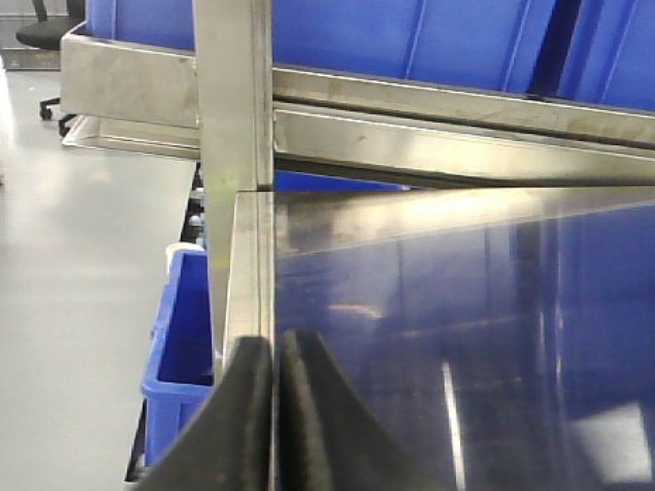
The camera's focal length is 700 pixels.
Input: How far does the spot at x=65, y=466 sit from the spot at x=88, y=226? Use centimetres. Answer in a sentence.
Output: The vector from the spot at x=88, y=226 to the spot at x=65, y=466 has a length of 113.1 centimetres.
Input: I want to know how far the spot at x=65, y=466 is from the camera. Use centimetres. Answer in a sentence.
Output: From the viewpoint of this photo, the spot at x=65, y=466 is 145.0 centimetres away.
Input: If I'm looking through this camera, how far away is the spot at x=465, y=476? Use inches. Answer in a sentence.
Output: In this image, the depth of the spot at x=465, y=476 is roughly 13.0 inches.
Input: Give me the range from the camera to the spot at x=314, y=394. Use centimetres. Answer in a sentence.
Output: Relative to the camera, the spot at x=314, y=394 sits at a depth of 9.8 centimetres.
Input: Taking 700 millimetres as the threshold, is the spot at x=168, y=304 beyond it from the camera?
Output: yep
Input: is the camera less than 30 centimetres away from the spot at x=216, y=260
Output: nope
